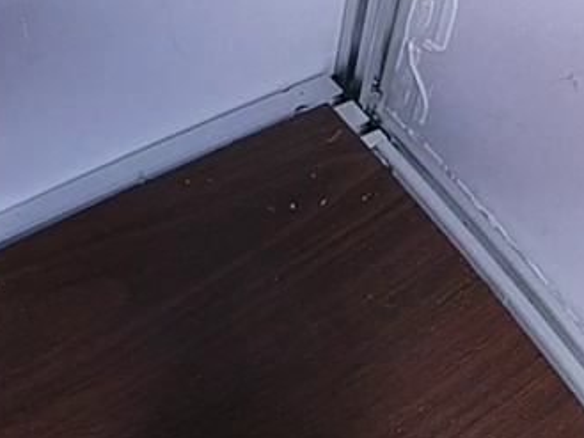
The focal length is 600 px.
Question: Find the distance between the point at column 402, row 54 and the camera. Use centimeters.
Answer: approx. 39.2 centimeters

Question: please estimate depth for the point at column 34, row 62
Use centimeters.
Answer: approx. 26.5 centimeters

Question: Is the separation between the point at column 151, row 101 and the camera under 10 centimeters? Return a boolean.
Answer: false

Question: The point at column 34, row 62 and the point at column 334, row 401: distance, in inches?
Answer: approx. 8.5 inches

